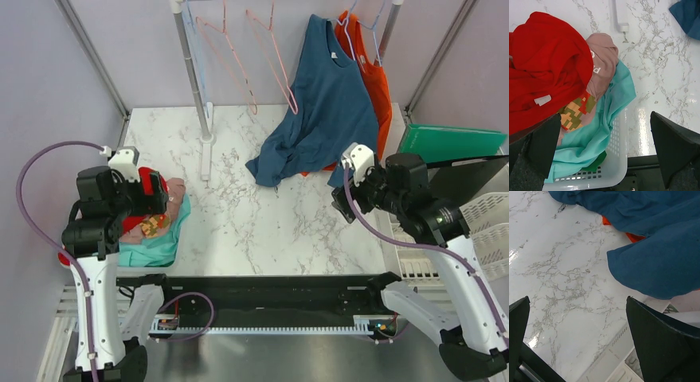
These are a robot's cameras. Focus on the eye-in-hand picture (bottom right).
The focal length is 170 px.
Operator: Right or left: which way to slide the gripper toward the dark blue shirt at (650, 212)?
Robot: right
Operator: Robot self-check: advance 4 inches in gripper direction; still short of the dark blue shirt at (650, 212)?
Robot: yes
